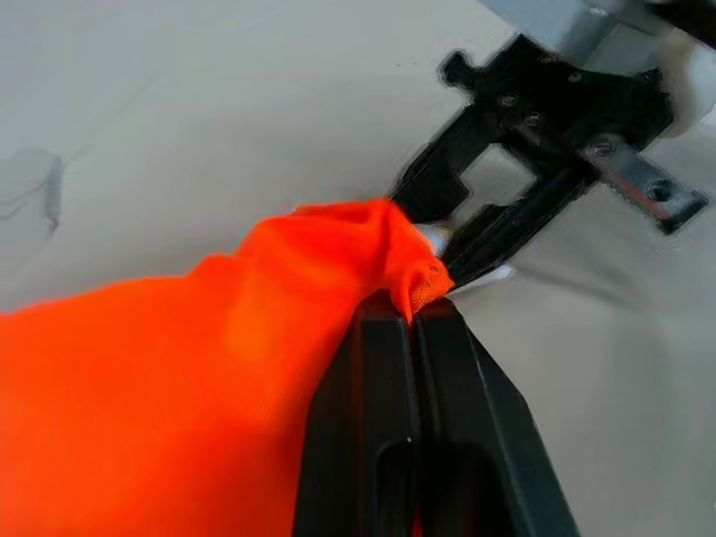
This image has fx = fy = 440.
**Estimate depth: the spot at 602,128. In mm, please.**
136 mm.

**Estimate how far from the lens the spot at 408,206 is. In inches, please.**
6.8 in.

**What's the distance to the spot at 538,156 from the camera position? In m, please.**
0.150 m.

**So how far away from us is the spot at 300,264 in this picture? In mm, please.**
106 mm.

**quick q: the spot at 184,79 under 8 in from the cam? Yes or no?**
No.

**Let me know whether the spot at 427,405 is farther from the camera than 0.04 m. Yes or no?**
Yes.

